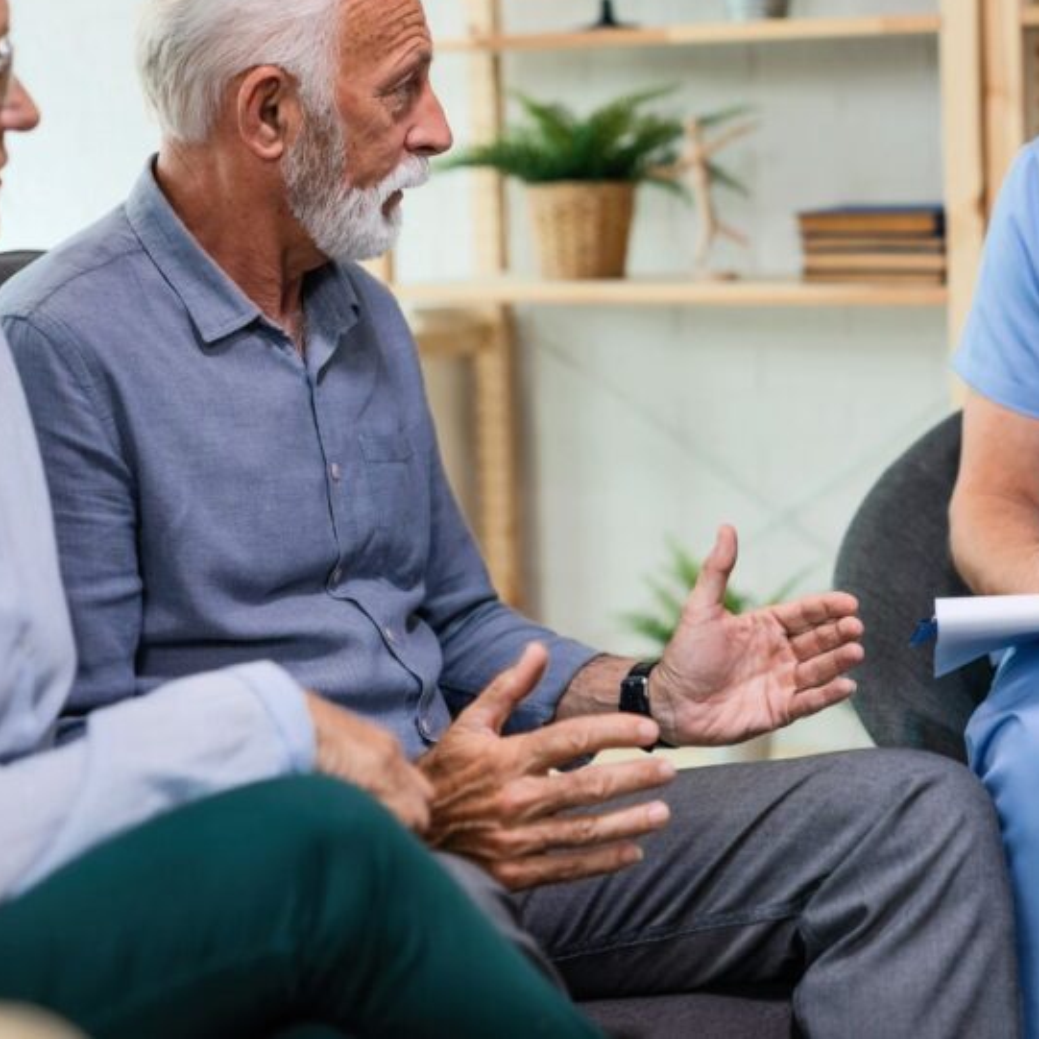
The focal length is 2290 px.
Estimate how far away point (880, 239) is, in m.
3.318
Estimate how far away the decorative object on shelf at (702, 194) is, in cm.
352.9
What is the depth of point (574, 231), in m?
3.490
